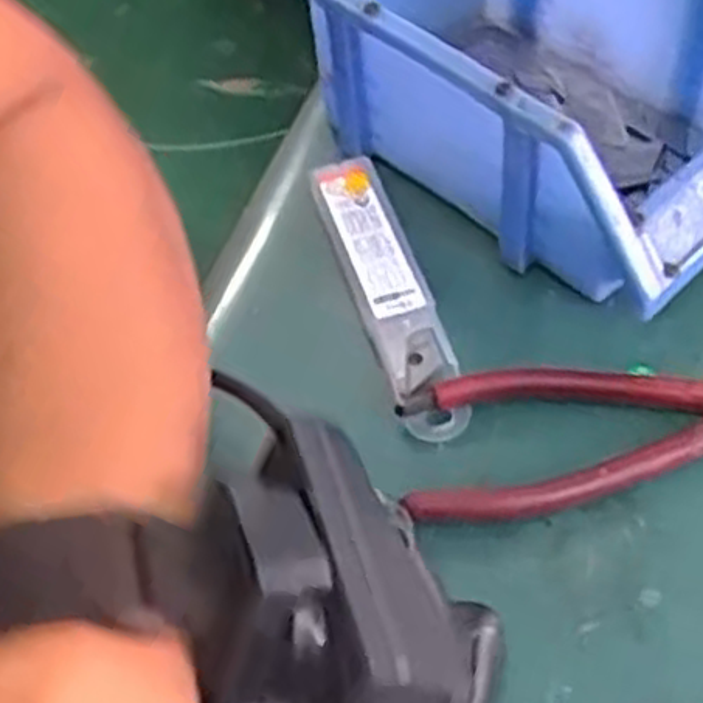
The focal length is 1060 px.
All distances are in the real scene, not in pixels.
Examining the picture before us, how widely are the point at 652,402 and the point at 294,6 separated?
137.7cm

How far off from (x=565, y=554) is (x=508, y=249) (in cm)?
12.1

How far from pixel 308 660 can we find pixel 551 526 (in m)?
0.143

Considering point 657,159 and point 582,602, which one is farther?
point 657,159

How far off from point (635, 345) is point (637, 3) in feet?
0.486

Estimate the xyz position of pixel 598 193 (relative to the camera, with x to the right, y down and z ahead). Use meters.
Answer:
(0.079, -0.051, 0.336)

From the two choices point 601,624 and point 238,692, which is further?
point 601,624

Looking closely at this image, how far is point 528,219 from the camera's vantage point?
37.0cm

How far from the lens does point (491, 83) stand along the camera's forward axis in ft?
1.149

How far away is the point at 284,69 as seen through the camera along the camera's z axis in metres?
1.632

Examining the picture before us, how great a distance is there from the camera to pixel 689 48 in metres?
0.412

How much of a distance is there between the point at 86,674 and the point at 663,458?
20.3 cm

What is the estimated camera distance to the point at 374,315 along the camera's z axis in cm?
37.6

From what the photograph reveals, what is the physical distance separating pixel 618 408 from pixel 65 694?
0.727ft

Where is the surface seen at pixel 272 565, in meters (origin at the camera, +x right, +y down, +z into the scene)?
(-0.015, 0.040, 0.200)

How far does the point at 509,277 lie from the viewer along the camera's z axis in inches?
15.53

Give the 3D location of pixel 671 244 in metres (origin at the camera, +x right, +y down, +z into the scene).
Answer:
(0.108, -0.036, 0.350)

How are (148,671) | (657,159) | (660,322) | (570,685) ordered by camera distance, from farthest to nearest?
1. (657,159)
2. (660,322)
3. (570,685)
4. (148,671)

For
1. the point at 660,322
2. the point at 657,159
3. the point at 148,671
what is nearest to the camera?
the point at 148,671

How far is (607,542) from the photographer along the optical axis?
12.68 inches

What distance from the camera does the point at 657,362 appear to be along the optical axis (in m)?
0.364

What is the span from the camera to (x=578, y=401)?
0.354 metres
